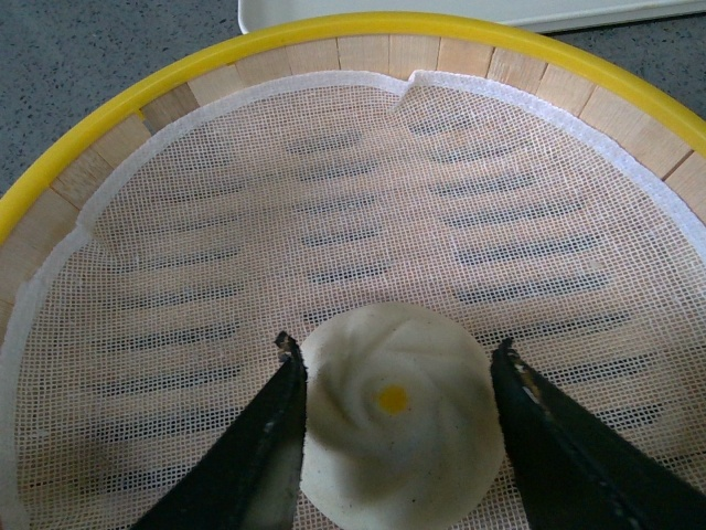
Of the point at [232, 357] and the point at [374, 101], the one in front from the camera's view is the point at [232, 357].
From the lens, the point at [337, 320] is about 113 millimeters away.
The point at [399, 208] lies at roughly 157 millimeters from the camera.
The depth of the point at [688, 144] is 125 millimeters.
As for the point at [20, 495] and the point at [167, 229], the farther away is the point at [167, 229].
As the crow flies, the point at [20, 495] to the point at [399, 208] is 136 millimeters.
